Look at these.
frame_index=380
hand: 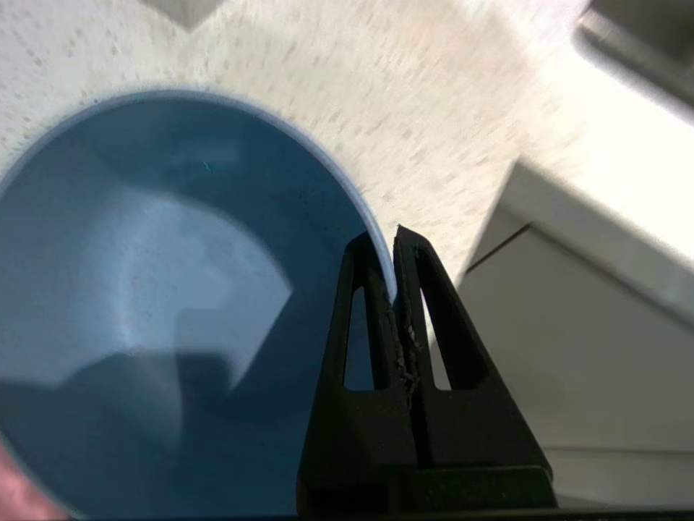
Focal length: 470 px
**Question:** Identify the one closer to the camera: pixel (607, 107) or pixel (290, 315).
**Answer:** pixel (290, 315)

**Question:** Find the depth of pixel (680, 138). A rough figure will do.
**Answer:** 28 cm

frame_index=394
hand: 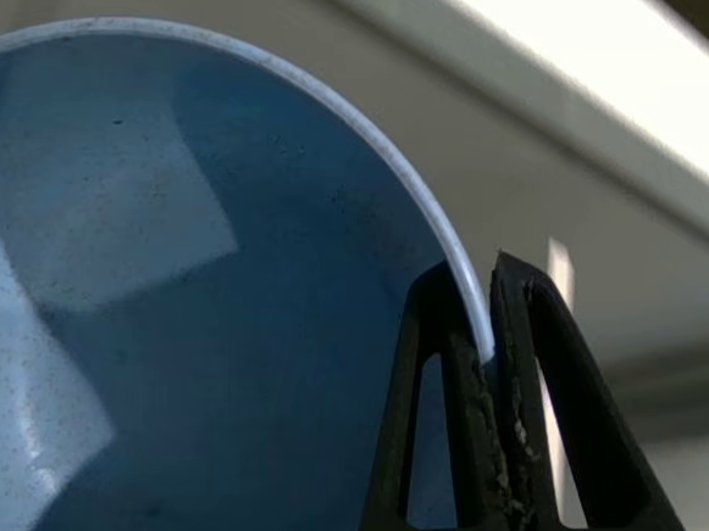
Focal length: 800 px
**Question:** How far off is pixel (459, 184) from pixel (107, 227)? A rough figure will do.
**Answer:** 39 cm

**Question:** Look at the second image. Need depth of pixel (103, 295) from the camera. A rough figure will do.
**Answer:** 18 cm

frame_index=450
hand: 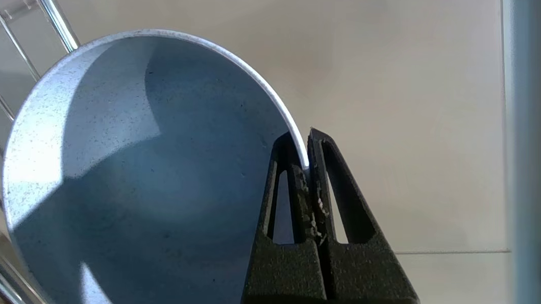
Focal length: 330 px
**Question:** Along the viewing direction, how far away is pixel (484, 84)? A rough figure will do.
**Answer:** 21 cm

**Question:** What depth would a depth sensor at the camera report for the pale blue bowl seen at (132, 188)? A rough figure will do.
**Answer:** 17 cm

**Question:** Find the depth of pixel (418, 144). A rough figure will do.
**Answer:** 25 cm

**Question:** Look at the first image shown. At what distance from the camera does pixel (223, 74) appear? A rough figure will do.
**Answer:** 25 cm

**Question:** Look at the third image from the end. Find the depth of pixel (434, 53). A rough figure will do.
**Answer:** 27 cm

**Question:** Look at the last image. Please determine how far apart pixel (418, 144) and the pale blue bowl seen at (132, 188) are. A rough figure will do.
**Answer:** 20 cm

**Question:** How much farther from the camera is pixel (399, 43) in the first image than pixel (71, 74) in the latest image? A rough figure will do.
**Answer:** 13 cm

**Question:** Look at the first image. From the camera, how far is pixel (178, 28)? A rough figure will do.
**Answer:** 25 cm

